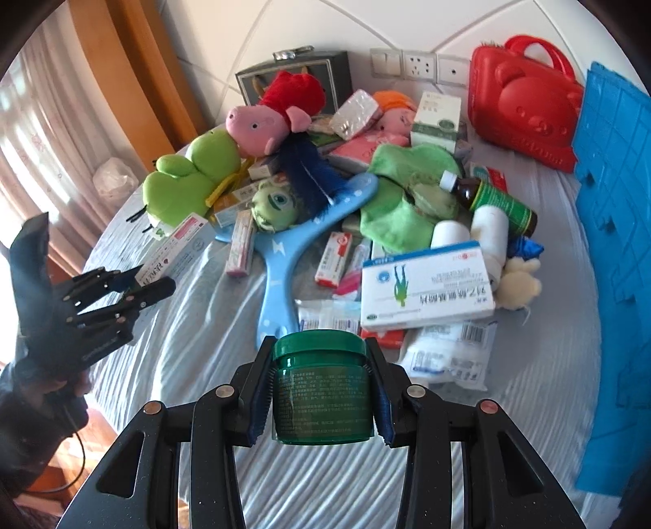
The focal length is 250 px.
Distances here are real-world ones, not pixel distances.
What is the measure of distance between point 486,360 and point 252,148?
430 mm

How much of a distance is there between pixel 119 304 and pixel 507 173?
0.572 m

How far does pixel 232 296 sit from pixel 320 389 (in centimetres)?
25.0

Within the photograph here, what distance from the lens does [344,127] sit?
0.377 metres

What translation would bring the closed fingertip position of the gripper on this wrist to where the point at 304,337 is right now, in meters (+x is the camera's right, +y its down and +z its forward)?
(-0.007, -0.013, -0.034)

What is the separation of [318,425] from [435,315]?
0.159 m

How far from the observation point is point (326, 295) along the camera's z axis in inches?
11.07

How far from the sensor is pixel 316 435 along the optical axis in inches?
2.97

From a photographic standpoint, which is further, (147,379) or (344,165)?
(344,165)

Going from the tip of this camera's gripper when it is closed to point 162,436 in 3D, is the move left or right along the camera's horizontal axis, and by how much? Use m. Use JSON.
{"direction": "left", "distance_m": 0.048}

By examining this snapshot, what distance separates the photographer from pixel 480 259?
195 mm

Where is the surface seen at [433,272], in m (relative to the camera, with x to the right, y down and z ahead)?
(0.105, -0.003, 0.217)

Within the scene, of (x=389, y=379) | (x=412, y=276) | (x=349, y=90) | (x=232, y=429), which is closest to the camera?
(x=232, y=429)

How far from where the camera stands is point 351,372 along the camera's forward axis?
0.088m

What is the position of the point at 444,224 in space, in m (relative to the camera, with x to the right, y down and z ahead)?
(0.139, -0.057, 0.252)

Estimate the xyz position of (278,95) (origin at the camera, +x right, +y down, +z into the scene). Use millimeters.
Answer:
(-69, -306, 345)

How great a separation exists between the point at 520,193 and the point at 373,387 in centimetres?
43.7

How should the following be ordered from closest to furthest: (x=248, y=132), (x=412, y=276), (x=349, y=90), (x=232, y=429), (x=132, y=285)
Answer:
(x=232, y=429) → (x=132, y=285) → (x=412, y=276) → (x=248, y=132) → (x=349, y=90)

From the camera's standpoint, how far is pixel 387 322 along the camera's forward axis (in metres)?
0.219

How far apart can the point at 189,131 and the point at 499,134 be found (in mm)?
949

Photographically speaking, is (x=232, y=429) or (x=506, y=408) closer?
(x=232, y=429)

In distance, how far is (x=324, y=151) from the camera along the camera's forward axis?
37.9 centimetres

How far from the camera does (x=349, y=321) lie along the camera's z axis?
0.253 m

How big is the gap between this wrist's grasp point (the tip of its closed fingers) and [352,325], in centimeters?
12.6

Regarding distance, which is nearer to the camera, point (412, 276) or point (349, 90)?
point (412, 276)

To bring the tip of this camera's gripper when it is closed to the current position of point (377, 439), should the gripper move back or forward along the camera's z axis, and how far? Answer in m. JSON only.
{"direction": "forward", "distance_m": 0.062}

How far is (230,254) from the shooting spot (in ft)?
1.021
